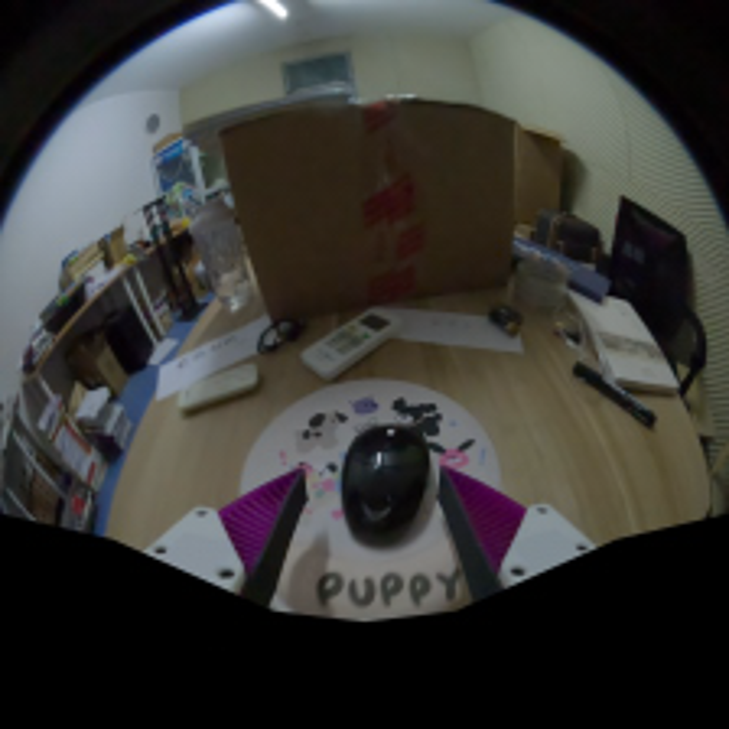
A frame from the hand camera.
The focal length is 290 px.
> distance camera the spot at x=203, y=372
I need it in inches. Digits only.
14.6
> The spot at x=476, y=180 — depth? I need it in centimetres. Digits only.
32.4
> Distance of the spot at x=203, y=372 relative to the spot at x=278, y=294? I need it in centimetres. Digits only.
16.1
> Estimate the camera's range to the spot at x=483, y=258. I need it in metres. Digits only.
0.413
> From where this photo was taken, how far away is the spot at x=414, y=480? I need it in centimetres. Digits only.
17.8
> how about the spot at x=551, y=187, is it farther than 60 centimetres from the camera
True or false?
true
